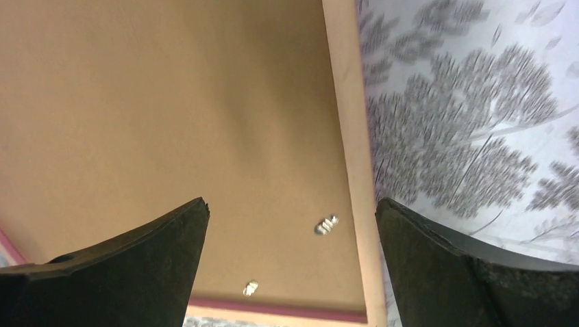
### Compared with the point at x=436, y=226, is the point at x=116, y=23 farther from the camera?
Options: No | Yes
Yes

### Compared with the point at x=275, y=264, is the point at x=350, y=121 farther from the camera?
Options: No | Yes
No

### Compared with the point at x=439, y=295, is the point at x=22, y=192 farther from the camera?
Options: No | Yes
Yes

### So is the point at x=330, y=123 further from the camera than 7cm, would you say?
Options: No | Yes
Yes

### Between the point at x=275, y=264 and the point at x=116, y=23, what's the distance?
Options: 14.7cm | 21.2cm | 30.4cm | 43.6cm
21.2cm

